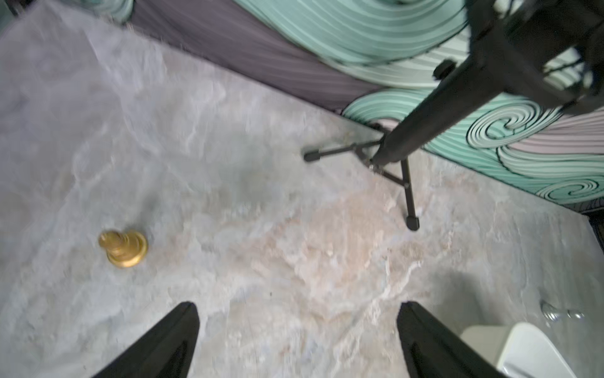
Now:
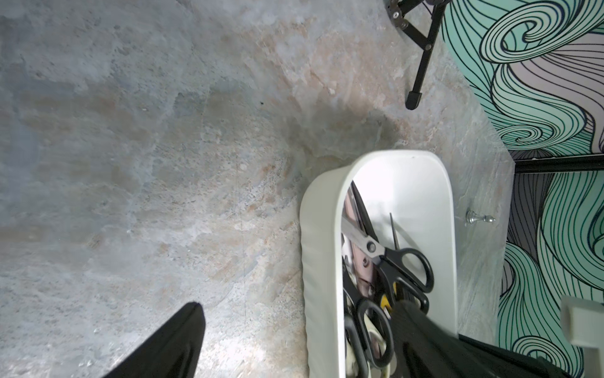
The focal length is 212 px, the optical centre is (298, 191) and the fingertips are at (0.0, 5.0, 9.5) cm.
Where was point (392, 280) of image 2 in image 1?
out of view
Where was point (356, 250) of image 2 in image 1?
out of view
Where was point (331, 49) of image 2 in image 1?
[321, 220]
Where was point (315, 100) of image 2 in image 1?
[317, 268]
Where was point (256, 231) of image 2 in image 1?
out of view
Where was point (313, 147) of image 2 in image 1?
[323, 311]
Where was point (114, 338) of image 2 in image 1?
out of view
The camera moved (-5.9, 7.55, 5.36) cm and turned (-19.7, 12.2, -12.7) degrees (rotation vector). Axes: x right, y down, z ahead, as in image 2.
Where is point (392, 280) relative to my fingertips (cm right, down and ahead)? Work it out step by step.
In image 1: out of view, so can't triangulate
Depth by eye: about 20.8 cm
Right of the camera: about 9.2 cm
Down from the camera: about 8.2 cm
Offset = (right, down, depth) - fingertips = (9.2, 8.2, 20.8) - (0.0, 5.0, 9.5) = (9.2, 3.2, 11.3) cm
Would closing now pinch that exact spot? no
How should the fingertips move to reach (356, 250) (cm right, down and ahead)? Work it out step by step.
In image 1: out of view, so can't triangulate
Depth by eye: about 21.0 cm
Right of the camera: about 5.8 cm
Down from the camera: about 5.5 cm
Offset = (right, down, depth) - fingertips = (5.8, 5.5, 21.0) - (0.0, 5.0, 9.5) = (5.8, 0.5, 11.5) cm
Would closing now pinch that exact spot? no
